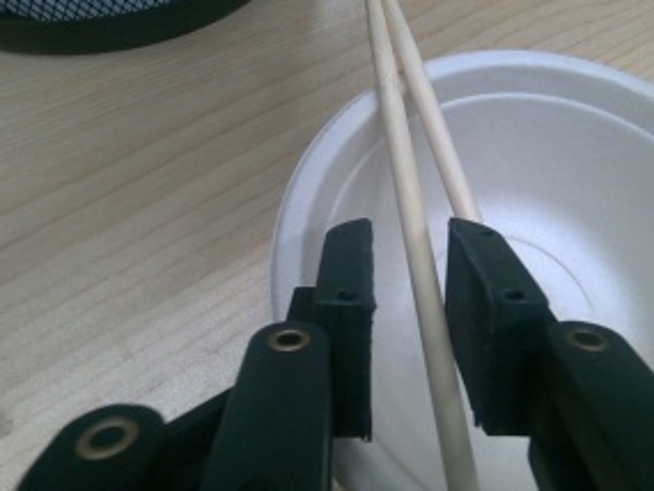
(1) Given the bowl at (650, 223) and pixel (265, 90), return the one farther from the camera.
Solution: pixel (265, 90)
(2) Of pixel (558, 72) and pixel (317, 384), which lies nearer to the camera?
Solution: pixel (317, 384)
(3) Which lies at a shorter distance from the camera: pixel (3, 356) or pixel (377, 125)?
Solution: pixel (377, 125)
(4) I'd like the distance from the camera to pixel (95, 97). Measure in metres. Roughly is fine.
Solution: 0.18
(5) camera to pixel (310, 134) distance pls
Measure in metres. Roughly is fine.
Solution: 0.18
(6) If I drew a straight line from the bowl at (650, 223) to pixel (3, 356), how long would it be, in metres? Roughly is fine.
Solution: 0.19
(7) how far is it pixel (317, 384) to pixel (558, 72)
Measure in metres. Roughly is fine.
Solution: 0.12
